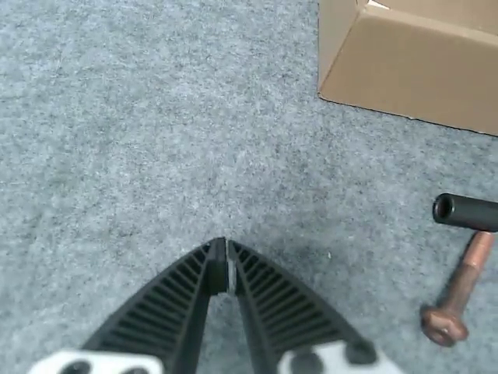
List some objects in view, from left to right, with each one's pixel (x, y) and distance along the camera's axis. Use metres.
1. brown cardboard box: [432, 61], 0.200 m
2. copper bolt: [443, 324], 0.169 m
3. black cylindrical tube: [448, 209], 0.199 m

